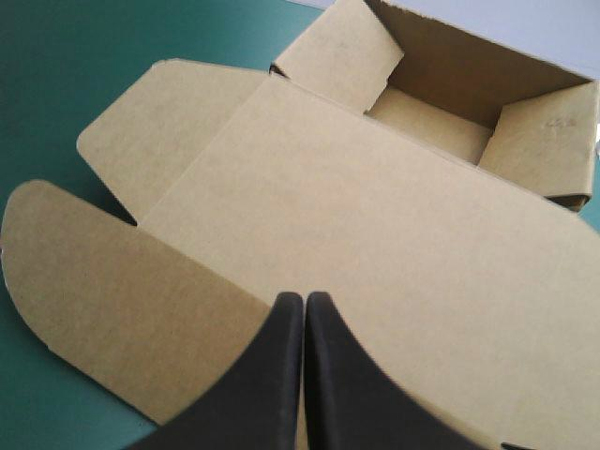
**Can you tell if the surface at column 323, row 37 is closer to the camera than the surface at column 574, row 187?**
no

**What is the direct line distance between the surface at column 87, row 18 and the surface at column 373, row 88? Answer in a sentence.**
I'd say 0.377 m.

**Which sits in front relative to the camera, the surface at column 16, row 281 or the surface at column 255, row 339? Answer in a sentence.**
It's the surface at column 255, row 339.

